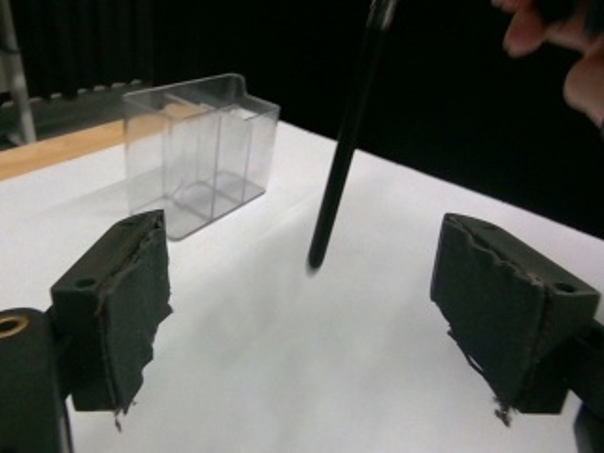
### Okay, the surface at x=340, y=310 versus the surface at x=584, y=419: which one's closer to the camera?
the surface at x=584, y=419

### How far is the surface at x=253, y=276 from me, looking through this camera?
0.304 metres

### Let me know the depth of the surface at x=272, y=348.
0.252 metres

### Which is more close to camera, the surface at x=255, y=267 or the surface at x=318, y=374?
the surface at x=318, y=374

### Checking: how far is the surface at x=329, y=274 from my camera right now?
0.322 metres

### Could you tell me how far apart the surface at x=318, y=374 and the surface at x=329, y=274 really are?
0.094 metres

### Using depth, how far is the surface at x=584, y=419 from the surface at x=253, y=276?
0.245 metres

